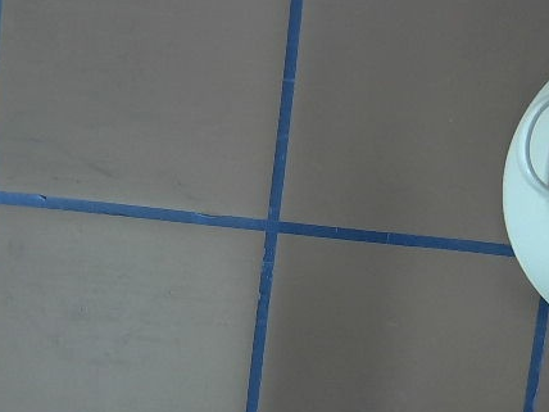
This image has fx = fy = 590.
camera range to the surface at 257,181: 0.49 m.
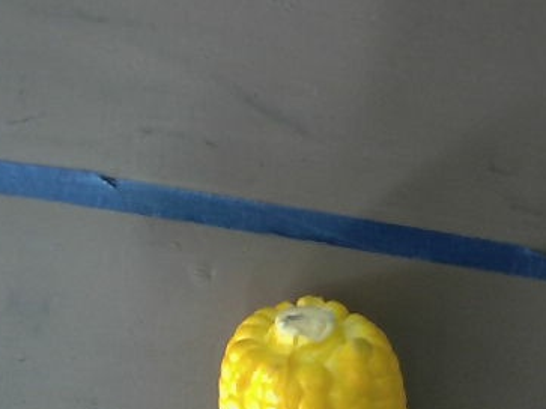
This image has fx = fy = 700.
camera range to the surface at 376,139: 0.20 m.
